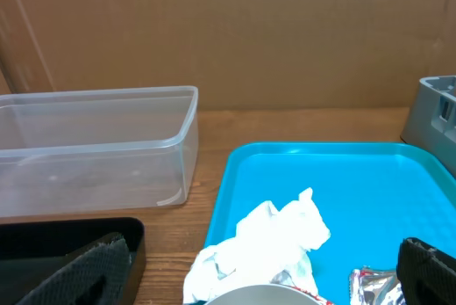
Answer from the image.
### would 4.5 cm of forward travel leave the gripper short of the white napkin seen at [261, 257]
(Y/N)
Y.

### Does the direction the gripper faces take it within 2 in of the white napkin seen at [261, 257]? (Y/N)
N.

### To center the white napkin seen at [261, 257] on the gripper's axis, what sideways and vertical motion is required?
0.2 cm left, then 11.6 cm down.

